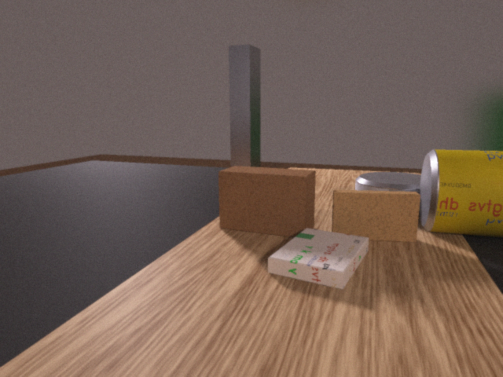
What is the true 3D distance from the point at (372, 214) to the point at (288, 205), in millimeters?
71 mm
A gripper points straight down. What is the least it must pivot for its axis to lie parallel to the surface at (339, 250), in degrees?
90 degrees
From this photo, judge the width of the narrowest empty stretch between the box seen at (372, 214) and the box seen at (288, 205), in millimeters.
19 mm
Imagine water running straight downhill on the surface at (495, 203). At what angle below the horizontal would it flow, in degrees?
89 degrees
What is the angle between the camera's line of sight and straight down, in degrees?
78 degrees
